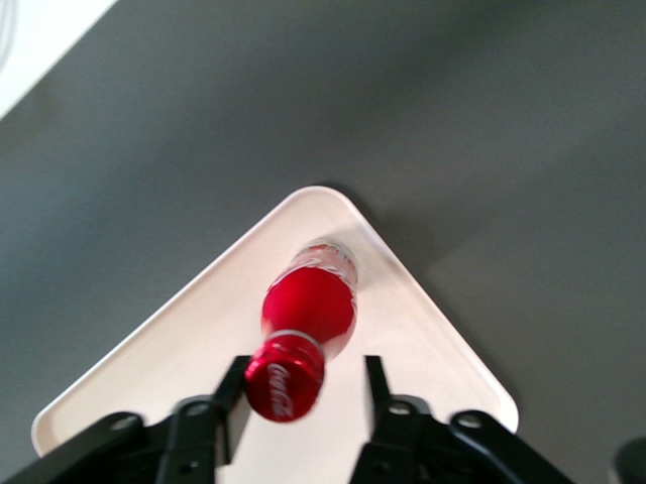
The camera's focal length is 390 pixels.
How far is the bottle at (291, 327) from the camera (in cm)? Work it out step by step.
Actual size ≈ 4.0 cm
Opposite edges: (261, 312), (339, 351)
Apparent size = √((339 - 261)² + (351 - 312)²) = 87 px
Distance = focal length · actual size / apparent size = 390 · 4.0 / 87 = 17.9 cm
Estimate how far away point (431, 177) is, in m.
0.30
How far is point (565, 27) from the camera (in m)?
0.28
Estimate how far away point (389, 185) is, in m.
0.30
